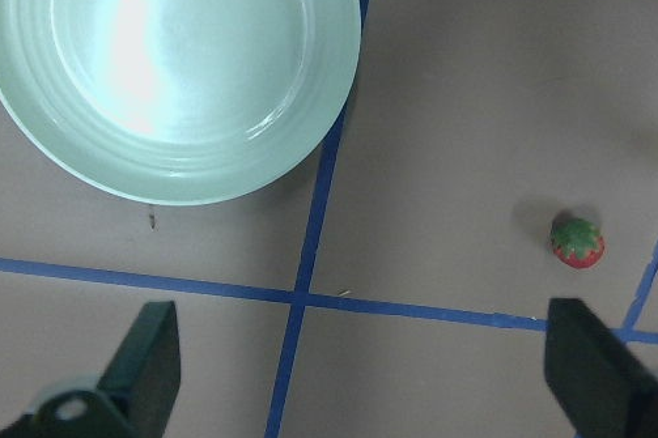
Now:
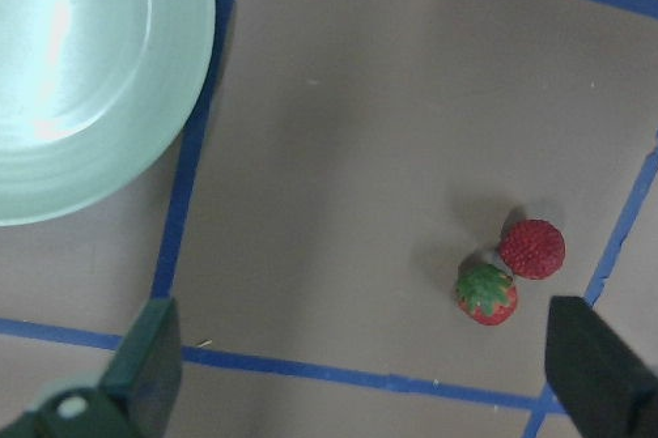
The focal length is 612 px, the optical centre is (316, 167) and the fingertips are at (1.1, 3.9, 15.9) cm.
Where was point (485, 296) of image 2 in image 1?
[579, 243]
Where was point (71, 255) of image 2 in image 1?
[237, 227]
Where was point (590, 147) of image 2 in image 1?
out of view
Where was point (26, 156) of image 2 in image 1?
[208, 150]
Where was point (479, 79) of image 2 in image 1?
[564, 66]
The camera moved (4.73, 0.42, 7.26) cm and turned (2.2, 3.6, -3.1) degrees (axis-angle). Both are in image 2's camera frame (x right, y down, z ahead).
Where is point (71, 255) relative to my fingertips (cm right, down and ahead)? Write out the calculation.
Same point in image 1: (237, 227)
Lens distortion: small
With the camera's turn undone = (237, 227) rotated by (-2.2, -3.6, 3.1) degrees = (193, 246)
Disparity in x = 193 - 71 = 122 px
Pixels from centre = 193 - 316 = -123 px
Depth = (focal length * move right - pixels from centre * move ahead) / disparity = (612 * 4.73 - (-123) * 7.26) / 122 = (2894.76 - (-892.98)) / 122 = 3787.74 / 122 = 31.0 cm
Right of the camera = (x - centre x) * depth / focal length = (71 - 316) * 31.0 / 612 = -12.4 cm
Down from the camera = (y - centre y) * depth / focal length = (255 - 167) * 31.0 / 612 = 4.5 cm
From the fingertips = (right, down, depth) - fingertips = (-12.4, 4.5, 31.0) - (1.1, 3.9, 15.9) = (-13.5, 0.6, 15.1) cm
Between the fingers? no
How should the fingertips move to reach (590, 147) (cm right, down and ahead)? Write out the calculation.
Same point in image 1: out of view, so can't triangulate
Estimated depth ~ 31.8 cm
Right of the camera = (x - centre x) * depth / focal length = (590 - 316) * 31.8 / 612 = 14.2 cm
Down from the camera = (y - centre y) * depth / focal length = (147 - 167) * 31.8 / 612 = -1.0 cm
From the fingertips = (right, down, depth) - fingertips = (14.2, -1.0, 31.8) - (1.1, 3.9, 15.9) = (13.1, -4.9, 15.9) cm
Between the fingers? no
